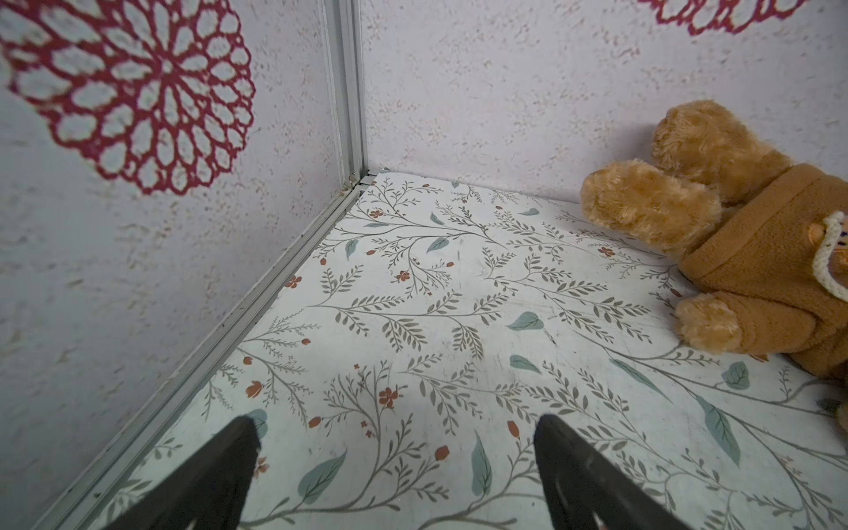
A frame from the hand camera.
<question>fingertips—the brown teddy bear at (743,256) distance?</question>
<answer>Around 308 mm to the brown teddy bear at (743,256).</answer>
